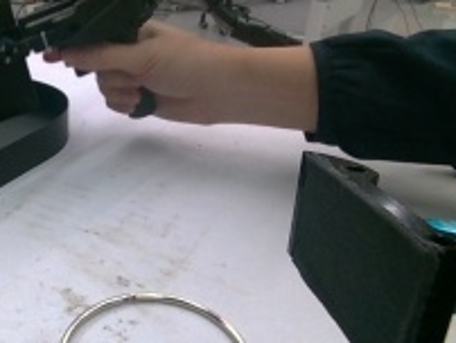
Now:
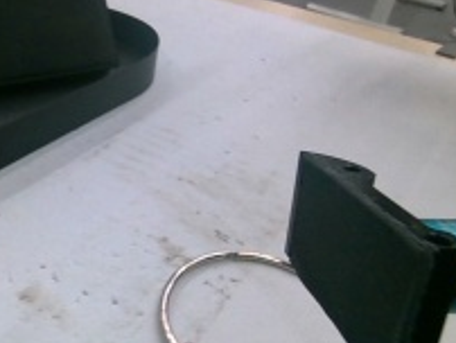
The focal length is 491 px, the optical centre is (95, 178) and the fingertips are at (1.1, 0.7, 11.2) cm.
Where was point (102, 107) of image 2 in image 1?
[18, 168]
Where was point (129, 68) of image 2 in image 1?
[45, 127]
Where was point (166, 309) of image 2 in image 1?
out of view
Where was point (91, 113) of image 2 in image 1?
[7, 175]
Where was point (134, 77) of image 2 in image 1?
[49, 135]
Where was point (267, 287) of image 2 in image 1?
[164, 325]
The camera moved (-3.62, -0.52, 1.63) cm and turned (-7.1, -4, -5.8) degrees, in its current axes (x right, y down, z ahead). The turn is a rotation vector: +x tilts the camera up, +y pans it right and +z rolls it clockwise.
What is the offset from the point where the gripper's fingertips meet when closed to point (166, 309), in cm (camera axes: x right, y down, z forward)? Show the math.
Match in image 1: out of view, so can't triangulate
Estimated depth ≈ 21.5 cm
Right of the camera = (x − centre x) × depth ÷ focal length = (166 − 95) × 21.5 ÷ 491 = 3.1 cm
Down from the camera = (y − centre y) × depth ÷ focal length = (309 − 178) × 21.5 ÷ 491 = 5.7 cm
Offset = (right, down, depth) − fingertips = (3.1, 5.7, 21.5) − (1.1, 0.7, 11.2) = (2.0, 5.0, 10.3) cm
Between the fingers? no
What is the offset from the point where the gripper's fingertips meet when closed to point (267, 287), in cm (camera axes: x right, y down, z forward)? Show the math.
Match in image 1: (164, 325)
Lens distortion: small
Without the rotation = (164, 325) rotated by (7.1, 4, 5.8) degrees = (185, 270)
Shift in x = 185 − 267 = -82 px
Pixels from centre = 185 − 95 = 90 px
Depth = (focal length × move right − pixels from centre × move ahead) ÷ shift = (491 × (-3.62) − 90 × 1.63) ÷ (-82) = (-1777.42 − 146.7) ÷ (-82) = -1924.12 ÷ (-82) = 23.5 cm
Right of the camera = (x − centre x) × depth ÷ focal length = (267 − 95) × 23.5 ÷ 491 = 8.2 cm
Down from the camera = (y − centre y) × depth ÷ focal length = (287 − 178) × 23.5 ÷ 491 = 5.2 cm
Offset = (right, down, depth) − fingertips = (8.2, 5.2, 23.5) − (1.1, 0.7, 11.2) = (7.1, 4.5, 12.3) cm
Between the fingers? no
